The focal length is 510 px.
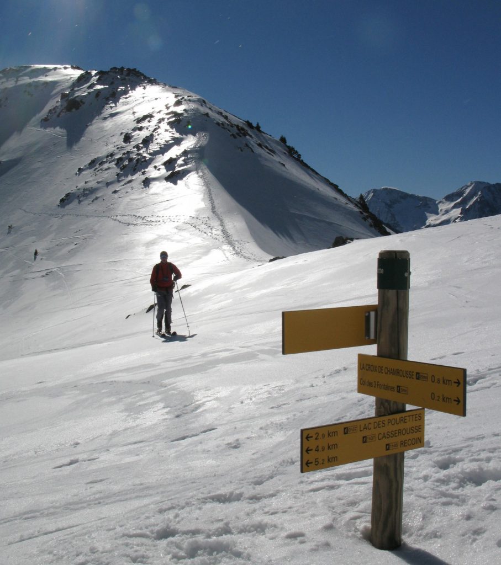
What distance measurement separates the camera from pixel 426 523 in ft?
9.05

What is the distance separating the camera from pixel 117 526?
116 inches

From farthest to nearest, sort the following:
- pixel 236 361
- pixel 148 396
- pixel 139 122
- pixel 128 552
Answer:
pixel 139 122 > pixel 236 361 > pixel 148 396 > pixel 128 552

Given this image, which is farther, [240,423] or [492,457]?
[240,423]

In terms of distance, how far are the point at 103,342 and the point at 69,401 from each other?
5.59 metres

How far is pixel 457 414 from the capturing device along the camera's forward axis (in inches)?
81.4

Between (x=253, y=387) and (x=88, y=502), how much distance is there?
2437 mm

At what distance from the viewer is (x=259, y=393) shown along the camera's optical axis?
5.26m

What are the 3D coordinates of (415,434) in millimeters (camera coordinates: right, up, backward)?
(794, -734, -2451)

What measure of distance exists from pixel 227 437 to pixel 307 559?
170 centimetres

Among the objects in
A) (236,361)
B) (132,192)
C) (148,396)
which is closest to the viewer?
(148,396)

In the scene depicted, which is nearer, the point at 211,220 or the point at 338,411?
the point at 338,411

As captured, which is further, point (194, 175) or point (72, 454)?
point (194, 175)

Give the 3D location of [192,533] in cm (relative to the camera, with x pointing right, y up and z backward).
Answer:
(-32, -140, -283)

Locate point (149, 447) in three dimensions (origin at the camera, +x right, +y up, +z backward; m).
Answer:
(-0.83, -1.36, -4.19)

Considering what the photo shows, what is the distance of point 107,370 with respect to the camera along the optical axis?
24.4 feet

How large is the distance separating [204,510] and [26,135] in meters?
71.8

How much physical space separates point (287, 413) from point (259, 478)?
1.20 meters

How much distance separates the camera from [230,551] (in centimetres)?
266

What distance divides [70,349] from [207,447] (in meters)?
8.08

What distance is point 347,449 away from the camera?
2246mm

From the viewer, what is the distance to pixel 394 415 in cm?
238

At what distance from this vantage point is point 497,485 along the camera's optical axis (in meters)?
2.98
